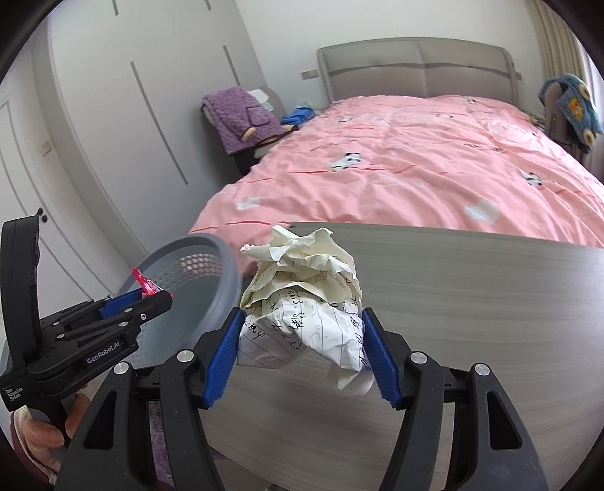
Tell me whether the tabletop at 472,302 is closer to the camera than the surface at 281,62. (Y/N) Y
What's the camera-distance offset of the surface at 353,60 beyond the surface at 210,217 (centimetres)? 81.1 cm
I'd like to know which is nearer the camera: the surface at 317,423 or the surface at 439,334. the surface at 317,423
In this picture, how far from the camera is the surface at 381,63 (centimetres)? 141.3 cm
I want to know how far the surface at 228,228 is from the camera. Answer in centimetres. 55.6 cm
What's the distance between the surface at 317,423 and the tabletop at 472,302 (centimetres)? 18.0 cm
